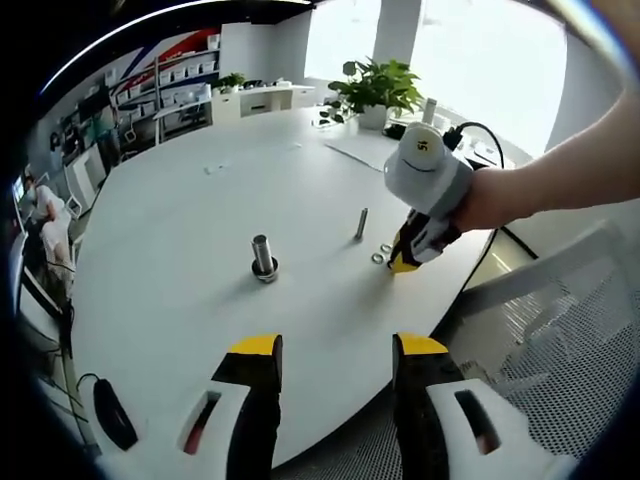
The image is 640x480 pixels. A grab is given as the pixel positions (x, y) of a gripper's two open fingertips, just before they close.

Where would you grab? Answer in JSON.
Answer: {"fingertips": [[247, 261], [279, 253]]}

